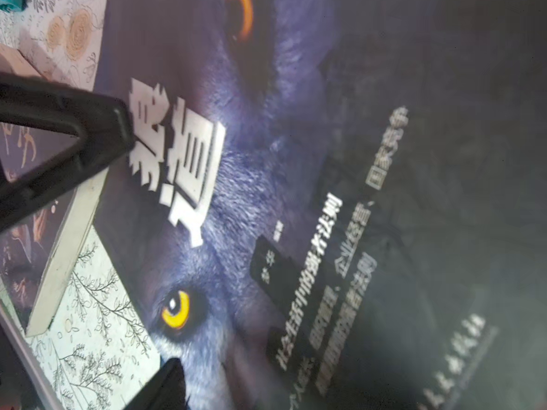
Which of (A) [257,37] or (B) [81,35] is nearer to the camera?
(A) [257,37]

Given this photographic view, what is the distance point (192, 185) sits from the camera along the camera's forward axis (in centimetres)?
13.1

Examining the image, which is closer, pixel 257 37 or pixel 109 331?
pixel 257 37

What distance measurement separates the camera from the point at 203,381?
0.464 feet

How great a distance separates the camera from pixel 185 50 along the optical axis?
0.126 metres

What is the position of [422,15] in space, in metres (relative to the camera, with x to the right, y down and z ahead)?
(0.031, -0.037, 0.062)

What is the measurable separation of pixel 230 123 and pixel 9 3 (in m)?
0.348

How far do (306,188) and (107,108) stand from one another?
62mm

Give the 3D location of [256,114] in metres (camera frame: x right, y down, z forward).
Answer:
(-0.005, -0.027, 0.100)

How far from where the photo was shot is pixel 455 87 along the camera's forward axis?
0.191 feet

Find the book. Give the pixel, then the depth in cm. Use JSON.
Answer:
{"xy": [333, 168], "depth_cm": 8.4}

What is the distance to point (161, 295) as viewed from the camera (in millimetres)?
160

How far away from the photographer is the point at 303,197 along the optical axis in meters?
0.092

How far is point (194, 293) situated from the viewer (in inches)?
5.56

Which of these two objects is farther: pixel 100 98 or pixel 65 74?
pixel 65 74

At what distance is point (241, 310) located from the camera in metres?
0.120

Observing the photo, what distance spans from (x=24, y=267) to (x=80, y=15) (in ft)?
0.621

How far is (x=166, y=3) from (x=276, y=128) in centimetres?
8.7
